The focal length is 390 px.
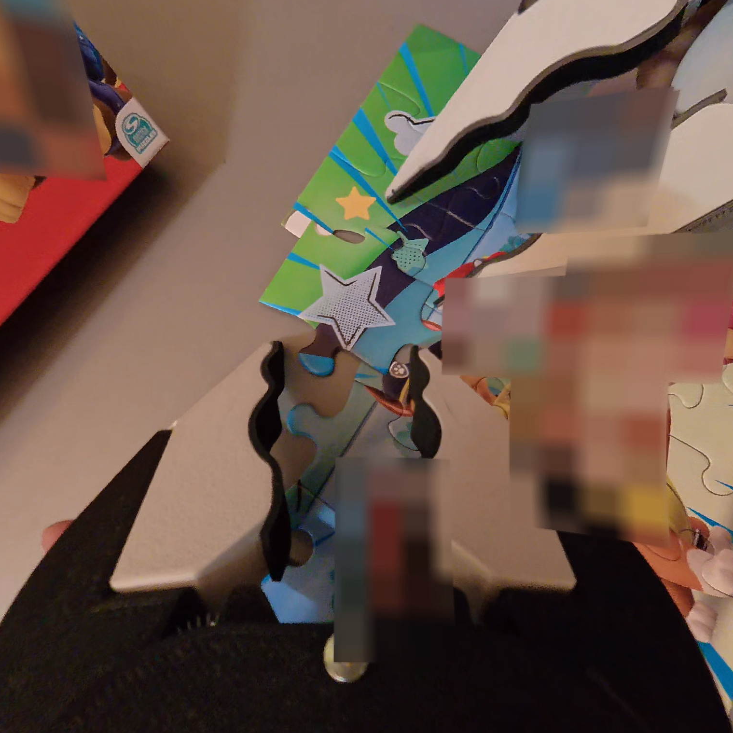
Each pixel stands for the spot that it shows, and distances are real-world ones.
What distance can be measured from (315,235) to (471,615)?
0.483 ft

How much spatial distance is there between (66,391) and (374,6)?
228mm

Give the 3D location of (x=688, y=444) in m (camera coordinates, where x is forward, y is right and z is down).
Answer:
(0.162, 0.131, 0.033)

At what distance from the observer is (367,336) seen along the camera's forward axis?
158 mm

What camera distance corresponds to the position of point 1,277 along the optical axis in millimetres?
117

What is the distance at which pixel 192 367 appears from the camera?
0.146 metres

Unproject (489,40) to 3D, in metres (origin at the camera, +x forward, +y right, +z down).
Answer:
(0.208, 0.060, -0.162)

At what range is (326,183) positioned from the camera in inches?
6.88

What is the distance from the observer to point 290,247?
6.50 inches

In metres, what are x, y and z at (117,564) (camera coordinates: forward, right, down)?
(0.061, -0.042, 0.033)

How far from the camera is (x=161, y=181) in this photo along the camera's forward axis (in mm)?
166

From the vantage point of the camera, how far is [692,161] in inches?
4.39

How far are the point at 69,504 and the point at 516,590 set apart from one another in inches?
5.68

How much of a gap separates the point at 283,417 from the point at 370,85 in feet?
0.530

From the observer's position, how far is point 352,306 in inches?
6.34

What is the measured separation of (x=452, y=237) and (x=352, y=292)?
52 mm

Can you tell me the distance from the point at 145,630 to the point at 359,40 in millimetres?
245

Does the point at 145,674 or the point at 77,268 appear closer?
the point at 145,674

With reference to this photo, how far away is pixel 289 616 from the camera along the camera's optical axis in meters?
0.127
